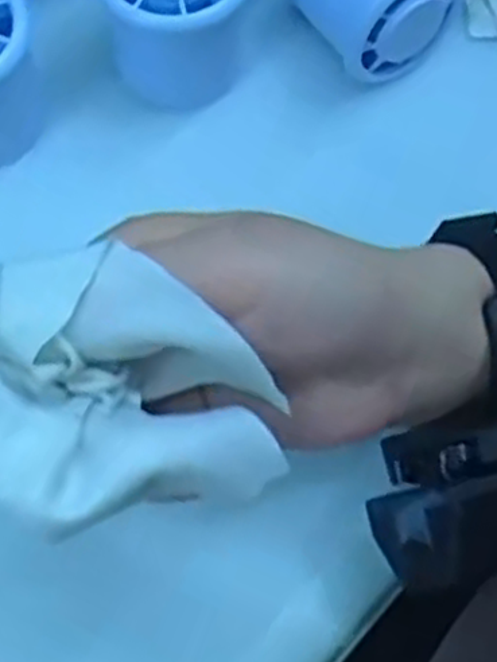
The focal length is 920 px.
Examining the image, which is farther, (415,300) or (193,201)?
(193,201)

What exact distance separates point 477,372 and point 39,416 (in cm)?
11.4

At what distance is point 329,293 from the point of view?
0.211 meters

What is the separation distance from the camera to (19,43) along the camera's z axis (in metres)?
0.305

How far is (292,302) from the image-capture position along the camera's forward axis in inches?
8.13

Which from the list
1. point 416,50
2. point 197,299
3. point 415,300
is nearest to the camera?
point 197,299

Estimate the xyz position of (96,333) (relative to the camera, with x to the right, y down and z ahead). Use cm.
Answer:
(-3.2, 0.0, 19.9)

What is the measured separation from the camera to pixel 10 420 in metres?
0.199

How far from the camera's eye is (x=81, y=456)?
0.207 metres

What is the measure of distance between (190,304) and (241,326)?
1.3 cm

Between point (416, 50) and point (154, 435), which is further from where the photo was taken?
point (416, 50)

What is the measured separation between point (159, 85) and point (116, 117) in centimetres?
2.1

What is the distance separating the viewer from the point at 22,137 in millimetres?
347

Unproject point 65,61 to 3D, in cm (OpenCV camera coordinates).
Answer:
(-7.0, -10.3, 34.6)

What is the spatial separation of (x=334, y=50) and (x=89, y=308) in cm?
19.8

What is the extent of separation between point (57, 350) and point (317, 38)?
207 mm

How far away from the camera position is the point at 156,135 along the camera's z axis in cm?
36.1

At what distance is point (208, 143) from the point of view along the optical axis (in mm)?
364

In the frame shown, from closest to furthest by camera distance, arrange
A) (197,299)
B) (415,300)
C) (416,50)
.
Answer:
(197,299), (415,300), (416,50)

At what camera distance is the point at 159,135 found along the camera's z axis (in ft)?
1.185

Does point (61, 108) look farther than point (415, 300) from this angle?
Yes

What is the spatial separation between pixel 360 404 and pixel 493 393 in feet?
0.145

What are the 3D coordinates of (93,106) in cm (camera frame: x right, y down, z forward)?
(-6.0, -8.7, 35.3)
